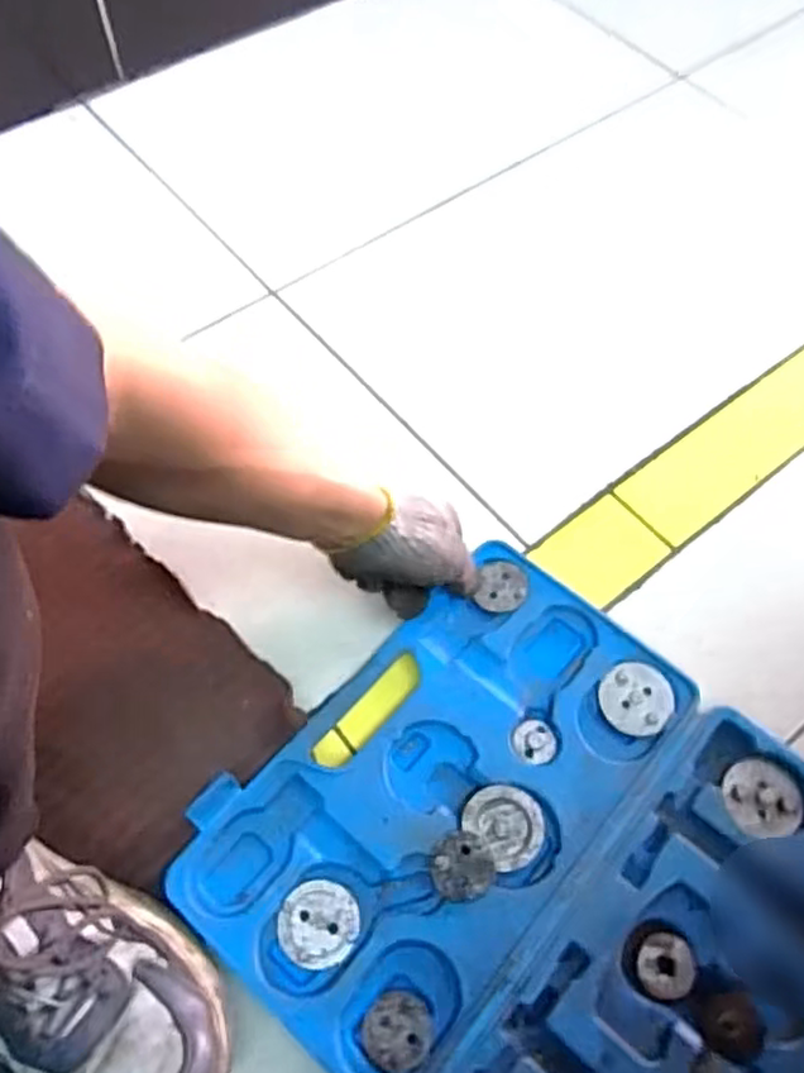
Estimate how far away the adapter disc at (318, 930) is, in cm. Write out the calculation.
Edge pixels: (318, 879), (318, 971)
True size ≈ 5.7 cm
Size in the image = 971 − 879 = 92 px
Focal length ≈ 820 px
Distance from the camera = focal length × true size / size in the image = 820 × 5.7 / 92 = 50.8 cm
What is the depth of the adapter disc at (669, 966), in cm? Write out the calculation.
Edge pixels: (665, 930), (665, 1002)
True size ≈ 4.4 cm
Size in the image = 1002 − 930 = 72 px
Distance from the camera = focal length × true size / size in the image = 820 × 4.4 / 72 = 50.1 cm
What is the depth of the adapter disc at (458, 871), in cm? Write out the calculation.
Edge pixels: (462, 831), (462, 902)
True size ≈ 4.6 cm
Size in the image = 902 − 831 = 71 px
Distance from the camera = focal length × true size / size in the image = 820 × 4.6 / 71 = 53.1 cm
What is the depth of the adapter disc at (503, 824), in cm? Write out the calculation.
Edge pixels: (477, 791), (534, 860)
True size ≈ 5.9 cm
Size in the image = √((534 − 477)² + (860 − 791)²) = 89 px
Distance from the camera = focal length × true size / size in the image = 820 × 5.9 / 89 = 54.4 cm
